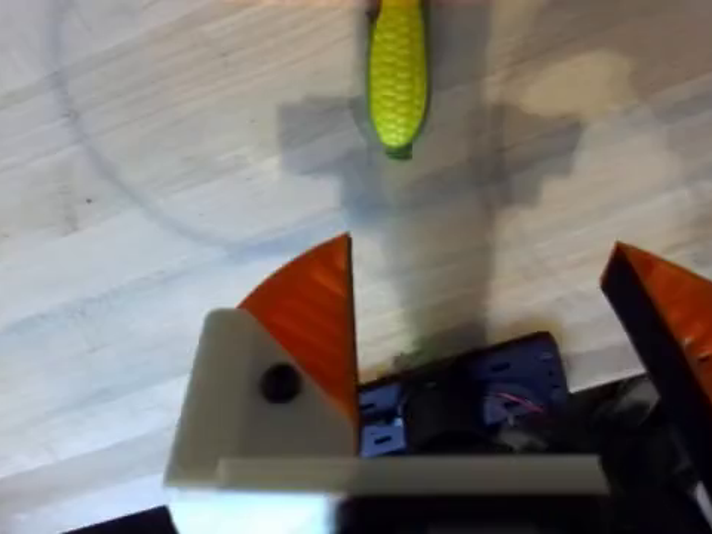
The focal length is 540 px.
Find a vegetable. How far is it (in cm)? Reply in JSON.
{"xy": [398, 68], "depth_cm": 29.8}
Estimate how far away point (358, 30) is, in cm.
31.8
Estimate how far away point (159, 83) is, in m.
0.328
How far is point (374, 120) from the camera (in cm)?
31.3
